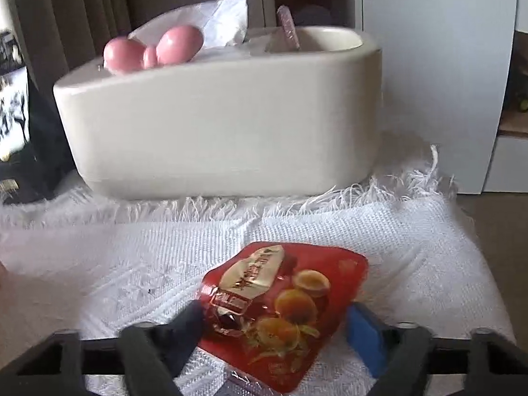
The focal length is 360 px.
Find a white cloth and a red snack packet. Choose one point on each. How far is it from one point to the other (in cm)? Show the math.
White cloth: pixel (91, 264), depth ≈ 20.2 cm
Red snack packet: pixel (274, 303), depth ≈ 14.8 cm
Gap in the image plane ≈ 11.5 cm
Depth gap = 20.2 − 14.8 = 5.4 cm
Straight-line distance = √(gap in the image plane² + depth gap²) = √(11.5² + 5.4²) = 12.7 cm
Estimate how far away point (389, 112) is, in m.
0.90
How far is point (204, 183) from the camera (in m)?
0.23
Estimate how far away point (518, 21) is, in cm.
65.6
